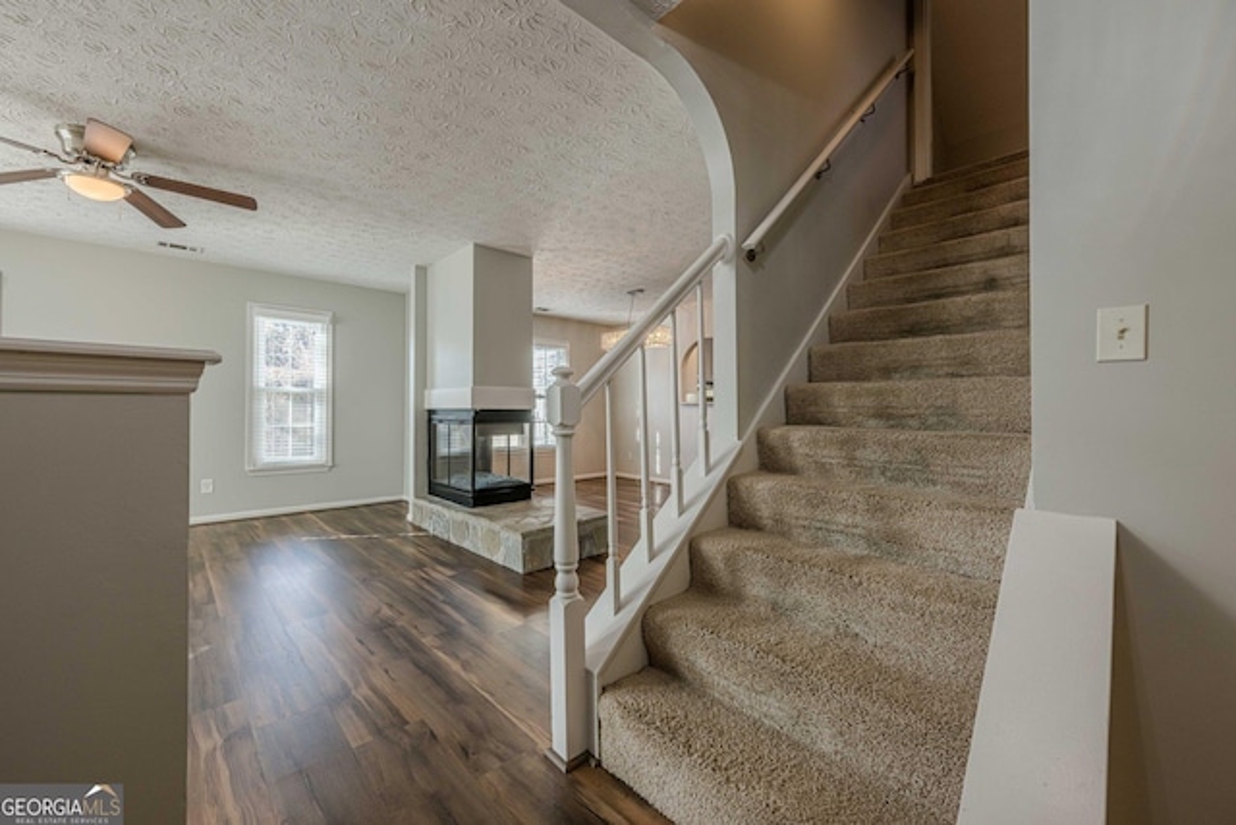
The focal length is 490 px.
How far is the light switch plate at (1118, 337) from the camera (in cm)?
101.0
